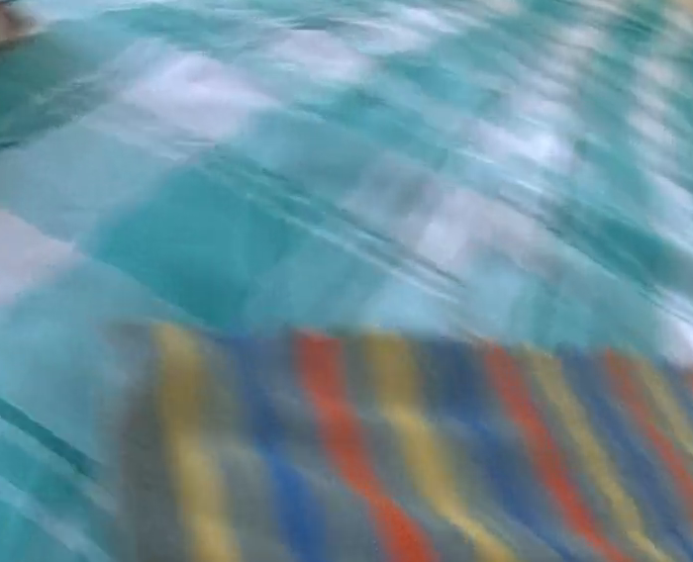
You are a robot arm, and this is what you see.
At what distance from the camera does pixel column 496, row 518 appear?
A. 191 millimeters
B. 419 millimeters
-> A
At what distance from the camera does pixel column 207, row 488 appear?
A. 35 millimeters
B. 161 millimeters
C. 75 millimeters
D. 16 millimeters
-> B
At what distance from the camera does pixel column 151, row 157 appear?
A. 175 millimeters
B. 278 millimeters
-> B
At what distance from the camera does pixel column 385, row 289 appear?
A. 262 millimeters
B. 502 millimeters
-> A
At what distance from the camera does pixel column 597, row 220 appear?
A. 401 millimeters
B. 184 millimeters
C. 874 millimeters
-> A
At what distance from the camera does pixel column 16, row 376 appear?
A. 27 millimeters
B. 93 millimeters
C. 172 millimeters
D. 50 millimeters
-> C
